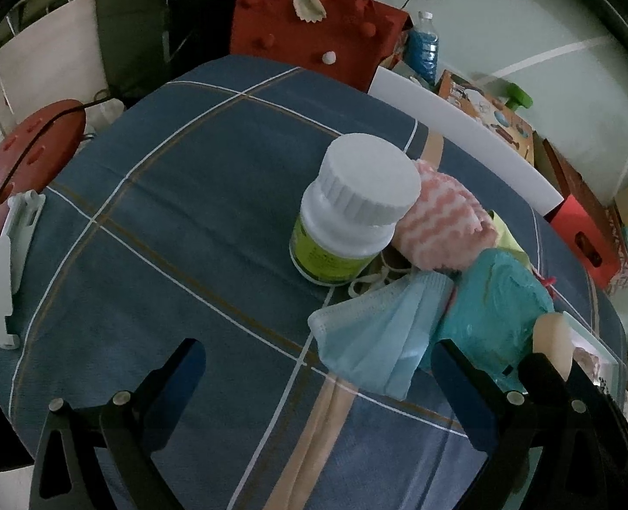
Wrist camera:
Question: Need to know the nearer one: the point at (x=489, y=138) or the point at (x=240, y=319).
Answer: The point at (x=240, y=319)

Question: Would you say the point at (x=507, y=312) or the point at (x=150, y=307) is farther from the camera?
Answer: The point at (x=150, y=307)

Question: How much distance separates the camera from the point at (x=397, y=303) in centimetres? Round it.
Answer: Approximately 16cm

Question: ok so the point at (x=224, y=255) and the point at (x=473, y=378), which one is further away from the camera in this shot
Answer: The point at (x=224, y=255)

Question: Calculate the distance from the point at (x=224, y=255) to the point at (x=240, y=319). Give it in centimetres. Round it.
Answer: Approximately 5cm

